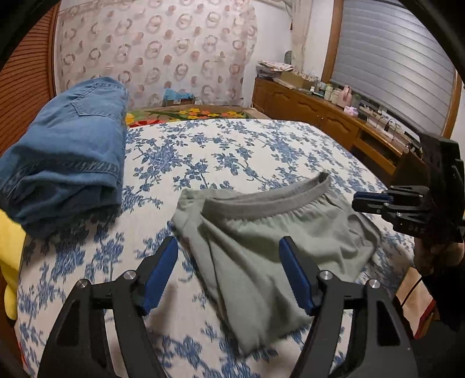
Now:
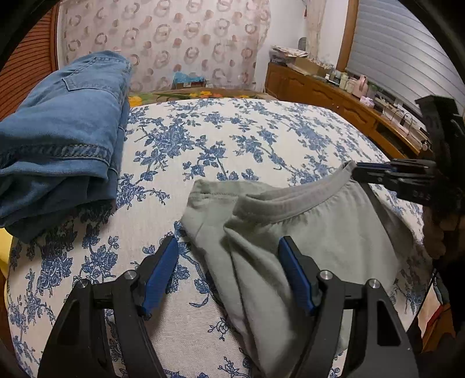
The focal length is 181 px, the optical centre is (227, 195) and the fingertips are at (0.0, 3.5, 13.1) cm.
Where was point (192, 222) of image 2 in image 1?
[180, 219]
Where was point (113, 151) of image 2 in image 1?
[119, 168]
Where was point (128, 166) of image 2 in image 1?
[129, 179]
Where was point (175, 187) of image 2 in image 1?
[167, 196]
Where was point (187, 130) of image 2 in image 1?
[177, 150]
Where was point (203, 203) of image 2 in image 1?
[188, 205]
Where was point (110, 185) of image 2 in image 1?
[117, 194]
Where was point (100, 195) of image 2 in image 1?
[109, 201]
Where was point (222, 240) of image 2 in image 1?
[201, 232]
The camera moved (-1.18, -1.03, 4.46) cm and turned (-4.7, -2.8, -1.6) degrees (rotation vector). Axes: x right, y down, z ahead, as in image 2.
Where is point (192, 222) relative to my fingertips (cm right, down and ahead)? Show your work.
Match in image 1: (180, 219)
Lens distortion: small
Corrected for the turn = (180, 219) rotated by (4.7, 2.8, 1.6) degrees = (189, 203)
Parallax in y = 203 - 222 = -19 px
Pixels from centre = 203 - 195 = 8 px
Depth = (focal length × move down - pixels from centre × move ahead) / parallax = (181 × (-1.03) - 8 × 4.46) / (-19) = (-186.43 - 35.68) / (-19) = -222.11 / (-19) = 11.7 cm
Right of the camera = (x - centre x) × depth / focal length = (192 - 227) × 11.7 / 181 = -2.3 cm
Down from the camera = (y - centre y) × depth / focal length = (222 - 195) × 11.7 / 181 = 1.7 cm
From the fingertips = (right, down, depth) - fingertips = (-2.3, 1.7, 11.7) - (0.0, 3.5, 13.1) = (-2.3, -1.8, -1.4) cm
Between the fingers? no
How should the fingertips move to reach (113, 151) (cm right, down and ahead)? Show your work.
Match in image 1: (119, 168)
Lens distortion: large, but it has little effect on this depth
Corrected for the turn = (119, 168) rotated by (4.7, 2.8, 1.6) degrees = (130, 151)
Parallax in x = 130 - 113 = 17 px
Pixels from centre = 130 - 227 = -97 px
Depth = (focal length × move right - pixels from centre × move ahead) / parallax = (181 × (-1.18) - (-97) × 4.46) / 17 = (-213.58 - (-432.62)) / 17 = 219.04 / 17 = 12.9 cm
Right of the camera ≈ -9.7 cm
Down from the camera ≈ -3.7 cm
From the fingertips = (right, down, depth) - fingertips = (-9.7, -3.7, 12.9) - (0.0, 3.5, 13.1) = (-9.7, -7.2, -0.2) cm
Between the fingers? no
